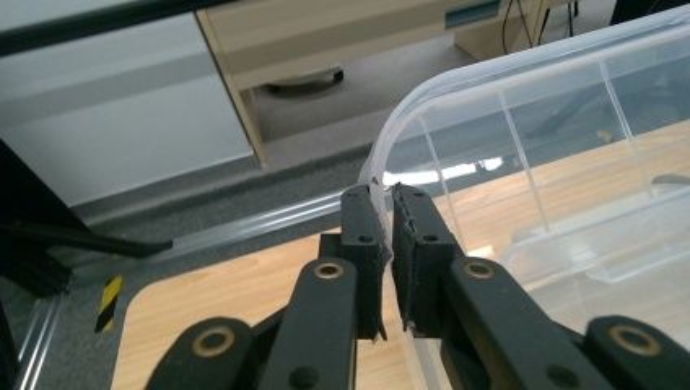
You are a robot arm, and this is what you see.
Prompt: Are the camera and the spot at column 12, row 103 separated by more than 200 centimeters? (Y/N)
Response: N

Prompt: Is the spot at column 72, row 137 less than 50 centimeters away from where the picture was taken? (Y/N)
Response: N

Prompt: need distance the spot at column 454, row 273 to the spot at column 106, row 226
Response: 154.0 centimeters

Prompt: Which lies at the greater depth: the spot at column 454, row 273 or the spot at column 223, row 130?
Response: the spot at column 223, row 130

